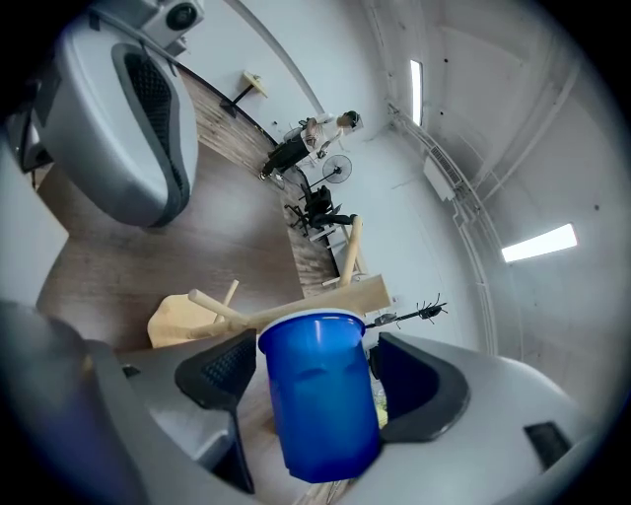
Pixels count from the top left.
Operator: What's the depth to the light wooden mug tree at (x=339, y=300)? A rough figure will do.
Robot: approx. 9 centimeters
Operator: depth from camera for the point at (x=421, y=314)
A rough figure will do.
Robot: approx. 161 centimeters
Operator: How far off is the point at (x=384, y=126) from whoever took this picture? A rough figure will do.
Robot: approx. 293 centimeters
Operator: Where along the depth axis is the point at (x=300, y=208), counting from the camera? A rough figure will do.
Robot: approx. 303 centimeters
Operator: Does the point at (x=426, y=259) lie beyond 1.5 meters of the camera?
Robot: yes
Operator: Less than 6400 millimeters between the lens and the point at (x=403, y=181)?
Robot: yes
